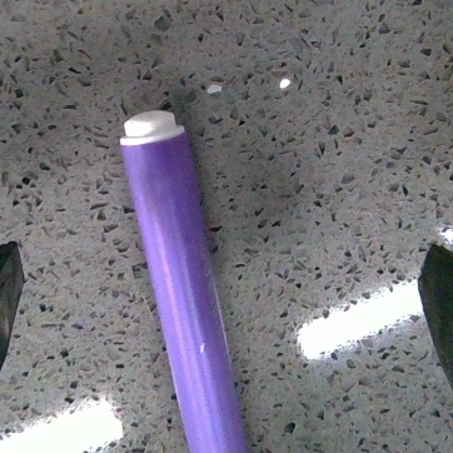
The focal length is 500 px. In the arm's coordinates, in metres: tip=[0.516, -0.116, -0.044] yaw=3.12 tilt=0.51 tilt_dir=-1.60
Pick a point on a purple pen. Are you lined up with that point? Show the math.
Purple pen: pixel (182, 278)
Spot straight below the gripper: (206, 248)
Gap right in the image ≈ -0.006 m
Gap up in the image ≈ -0.007 m
Image right, in the arm's axes = (cos(yaw), sin(yaw)) = (cos(3.12), sin(3.12)) = (-1.000, 0.022)
Image up, in the arm's axes = (-sin(yaw), cos(yaw)) = (-0.022, -1.000)
Move = gap right × image right + gap up × image up = -0.006 × (-1.000, 0.022) + (-0.007) × (-0.022, -1.000) = (0.006, 0.007) m
Goal = tip + move = (0.516, -0.116) + (0.006, 0.007) = (0.522, -0.109) m
Length of the move = √(0.006² + 0.007²) = 0.009 m
Lined up (within 0.02 m)? 0.009 < 0.02, so yes
